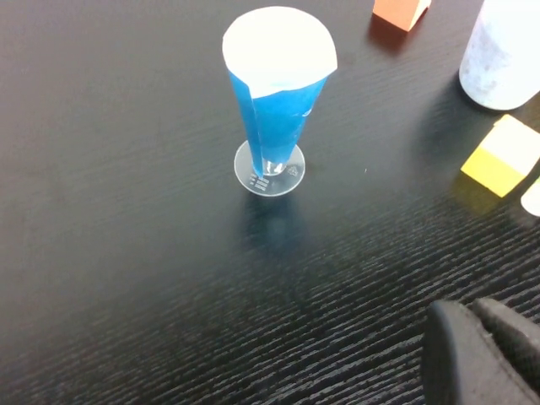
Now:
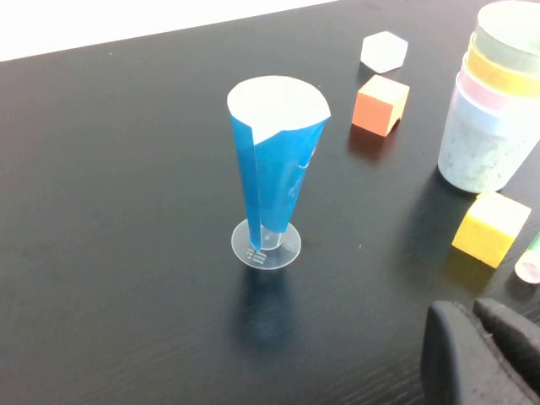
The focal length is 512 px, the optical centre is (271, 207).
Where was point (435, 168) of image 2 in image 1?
[456, 75]
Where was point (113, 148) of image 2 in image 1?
[109, 46]
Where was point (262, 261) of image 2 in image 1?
[265, 188]
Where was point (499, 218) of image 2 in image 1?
[514, 151]
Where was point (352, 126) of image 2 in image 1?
[372, 16]
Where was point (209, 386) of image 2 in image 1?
[212, 315]
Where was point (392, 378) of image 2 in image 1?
[382, 311]
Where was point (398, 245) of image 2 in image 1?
[405, 170]
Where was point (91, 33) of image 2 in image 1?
out of view
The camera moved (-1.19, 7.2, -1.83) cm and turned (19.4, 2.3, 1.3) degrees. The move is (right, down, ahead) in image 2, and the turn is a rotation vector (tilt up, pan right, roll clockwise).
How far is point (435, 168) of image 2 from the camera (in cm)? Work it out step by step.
Same point in image 1: (456, 75)
Lens distortion: small
With the camera's turn undone = (456, 75) rotated by (-19.4, -2.3, -1.3) degrees = (427, 248)
Shift in y = 248 − 168 = 80 px
Pixels from centre = 248 − 207 = 41 px
Depth = (focal length × move down − pixels from centre × move ahead) ÷ shift = (512 × 7.2 − 41 × (-1.83)) ÷ 80 = (3686.4 − (-75.03)) ÷ 80 = 3761.43 ÷ 80 = 47.0 cm
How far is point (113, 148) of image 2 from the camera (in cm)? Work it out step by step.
Same point in image 1: (109, 46)
Lens distortion: small
With the camera's turn undone = (109, 46) rotated by (-19.4, -2.3, -1.3) degrees = (92, 227)
Shift in y = 227 − 148 = 79 px
Pixels from centre = 227 − 207 = 20 px
Depth = (focal length × move down − pixels from centre × move ahead) ÷ shift = (512 × 7.2 − 20 × (-1.83)) ÷ 79 = (3686.4 − (-36.6)) ÷ 79 = 3723 ÷ 79 = 47.1 cm
